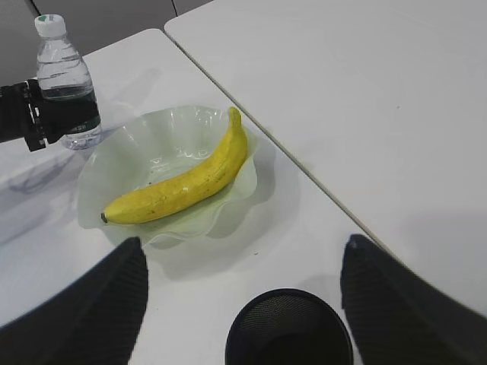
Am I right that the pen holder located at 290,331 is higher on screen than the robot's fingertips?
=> no
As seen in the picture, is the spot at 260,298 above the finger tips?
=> no
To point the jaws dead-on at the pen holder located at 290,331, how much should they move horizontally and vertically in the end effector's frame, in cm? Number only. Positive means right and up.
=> [+4.3, -18.5]
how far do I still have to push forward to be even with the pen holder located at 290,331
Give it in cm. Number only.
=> 13.2
